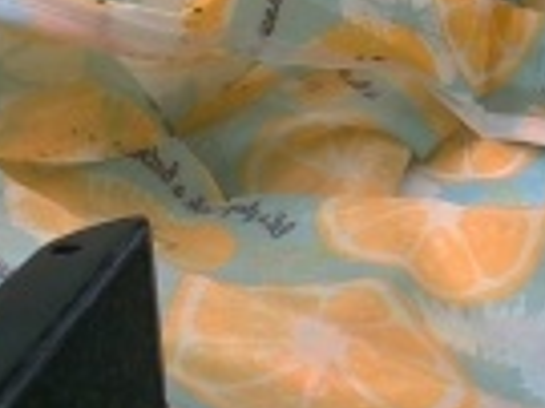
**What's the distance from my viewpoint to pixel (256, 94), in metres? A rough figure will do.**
about 0.22 metres

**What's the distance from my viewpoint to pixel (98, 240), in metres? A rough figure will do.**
about 0.09 metres

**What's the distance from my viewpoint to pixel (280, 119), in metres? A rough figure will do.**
about 0.23 metres

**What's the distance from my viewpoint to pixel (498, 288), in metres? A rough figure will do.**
about 0.16 metres

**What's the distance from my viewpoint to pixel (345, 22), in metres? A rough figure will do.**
about 0.22 metres

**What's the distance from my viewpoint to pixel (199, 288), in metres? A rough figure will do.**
about 0.15 metres

